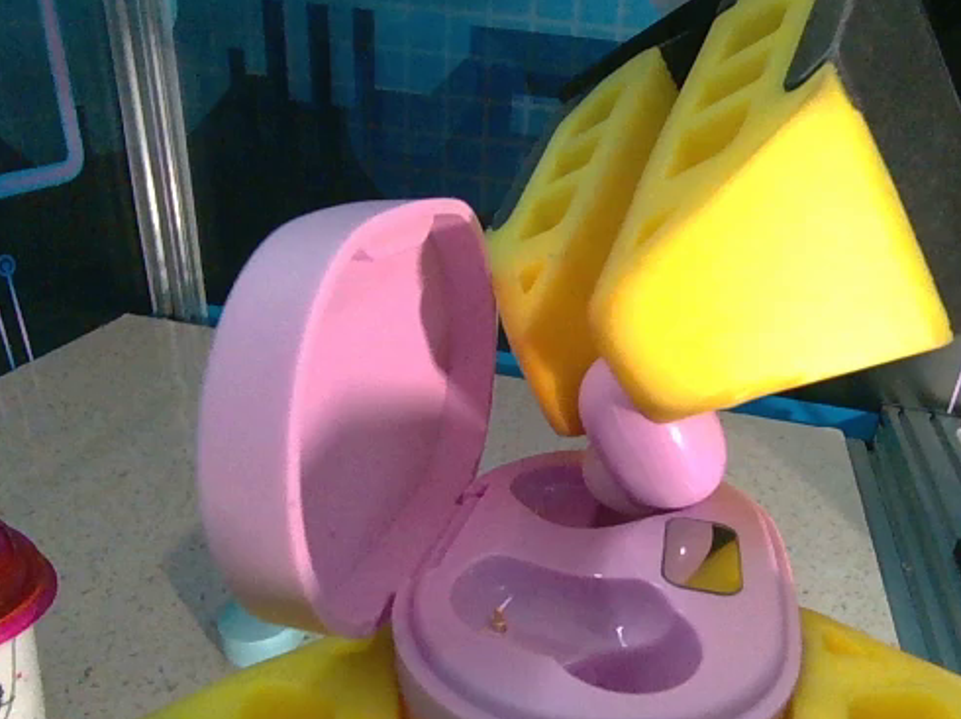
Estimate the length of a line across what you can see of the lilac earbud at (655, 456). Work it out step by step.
Actual size ~ 1.8 cm
Opposite edges: (580, 422), (717, 485)
Size in pixels = sqrt((717 - 580)**2 + (485 - 422)**2) = 151 px
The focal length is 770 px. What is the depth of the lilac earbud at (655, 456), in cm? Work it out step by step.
Distance = focal length * actual size / size in pixels = 770 * 1.8 / 151 = 9.2 cm
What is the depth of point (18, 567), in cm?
29.3
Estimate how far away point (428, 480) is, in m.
0.095
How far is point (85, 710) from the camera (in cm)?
35.6
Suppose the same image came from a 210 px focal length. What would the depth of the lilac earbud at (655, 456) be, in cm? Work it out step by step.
Distance = focal length * actual size / size in pixels = 210 * 1.8 / 151 = 2.5 cm
